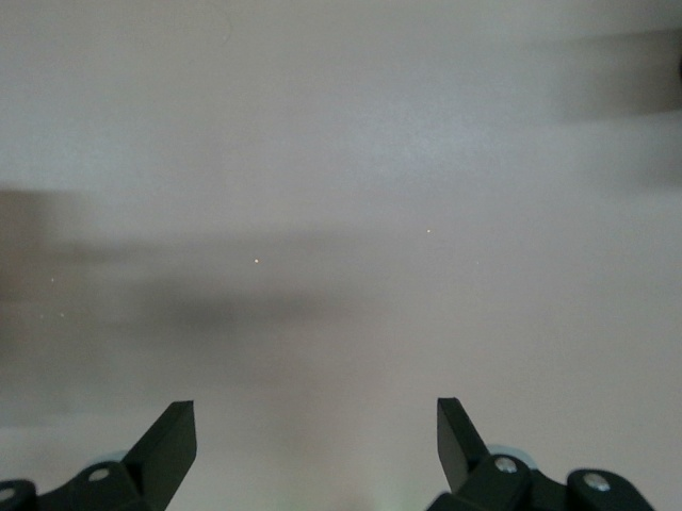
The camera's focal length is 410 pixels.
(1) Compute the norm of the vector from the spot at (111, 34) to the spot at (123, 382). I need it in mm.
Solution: 503 mm
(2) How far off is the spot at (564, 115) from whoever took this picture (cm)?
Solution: 53.1 cm
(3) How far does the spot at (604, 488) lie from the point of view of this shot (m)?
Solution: 0.093 m
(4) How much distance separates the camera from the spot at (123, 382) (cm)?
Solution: 63.8 cm
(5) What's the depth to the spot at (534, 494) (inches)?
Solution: 3.9 in
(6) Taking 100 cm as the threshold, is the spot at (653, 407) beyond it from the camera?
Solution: no
